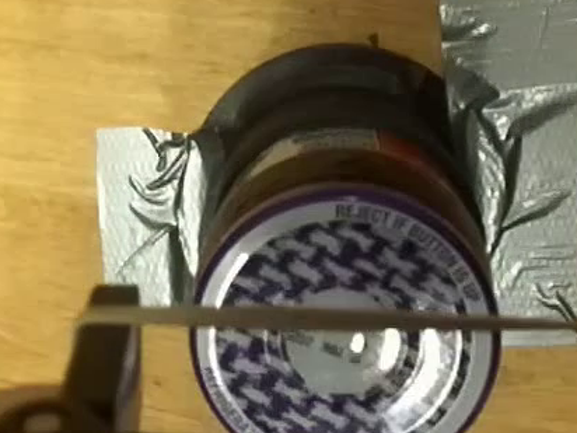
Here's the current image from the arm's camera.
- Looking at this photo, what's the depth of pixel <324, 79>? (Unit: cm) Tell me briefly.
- 33.2 cm.
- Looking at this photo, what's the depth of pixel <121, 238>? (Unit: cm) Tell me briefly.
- 36.0 cm.
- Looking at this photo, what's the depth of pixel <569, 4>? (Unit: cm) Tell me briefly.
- 33.4 cm.
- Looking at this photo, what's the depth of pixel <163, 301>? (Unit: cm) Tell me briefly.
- 36.4 cm.
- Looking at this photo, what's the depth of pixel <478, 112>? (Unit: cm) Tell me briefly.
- 34.2 cm.
